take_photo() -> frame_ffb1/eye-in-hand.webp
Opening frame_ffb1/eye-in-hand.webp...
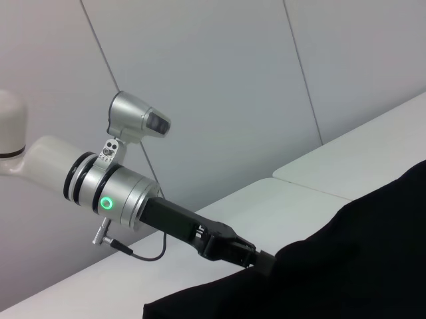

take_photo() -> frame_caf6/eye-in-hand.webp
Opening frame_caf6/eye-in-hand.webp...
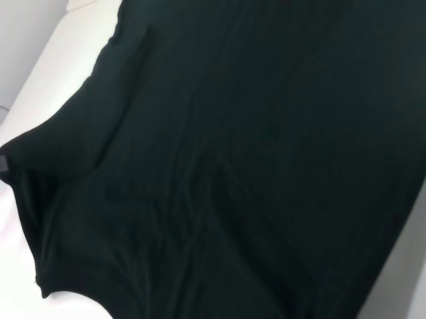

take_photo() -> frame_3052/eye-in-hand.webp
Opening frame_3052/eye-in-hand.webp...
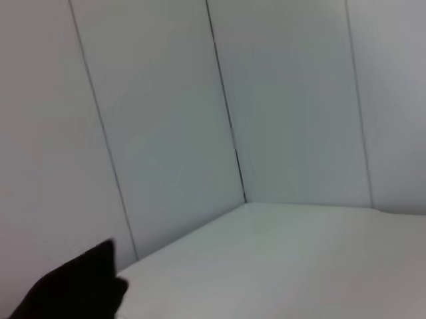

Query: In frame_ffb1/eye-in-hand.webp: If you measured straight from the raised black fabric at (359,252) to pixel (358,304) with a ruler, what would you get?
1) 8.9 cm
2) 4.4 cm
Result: 1
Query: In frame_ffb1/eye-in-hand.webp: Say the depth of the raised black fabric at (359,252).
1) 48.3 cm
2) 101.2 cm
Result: 1
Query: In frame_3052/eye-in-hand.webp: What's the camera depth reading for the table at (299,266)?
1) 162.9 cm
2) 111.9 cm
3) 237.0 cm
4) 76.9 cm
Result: 4
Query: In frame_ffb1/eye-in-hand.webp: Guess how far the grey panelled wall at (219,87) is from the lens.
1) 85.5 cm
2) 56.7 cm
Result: 1
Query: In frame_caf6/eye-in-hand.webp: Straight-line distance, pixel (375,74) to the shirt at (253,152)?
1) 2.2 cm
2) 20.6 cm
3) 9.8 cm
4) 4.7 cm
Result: 3
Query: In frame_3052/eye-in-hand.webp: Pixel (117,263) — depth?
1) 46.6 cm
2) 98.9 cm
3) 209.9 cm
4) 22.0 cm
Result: 2
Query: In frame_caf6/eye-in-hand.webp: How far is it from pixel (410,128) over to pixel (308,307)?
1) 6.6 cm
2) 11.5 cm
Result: 2
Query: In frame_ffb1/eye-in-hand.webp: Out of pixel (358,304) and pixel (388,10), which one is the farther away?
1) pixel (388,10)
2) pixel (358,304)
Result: 1
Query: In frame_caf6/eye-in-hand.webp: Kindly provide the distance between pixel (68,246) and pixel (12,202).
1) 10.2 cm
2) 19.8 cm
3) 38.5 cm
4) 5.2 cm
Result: 2
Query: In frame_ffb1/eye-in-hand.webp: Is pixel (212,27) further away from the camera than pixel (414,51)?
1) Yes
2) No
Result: 2
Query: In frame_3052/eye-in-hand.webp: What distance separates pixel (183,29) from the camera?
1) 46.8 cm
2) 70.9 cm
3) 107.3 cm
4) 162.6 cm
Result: 3
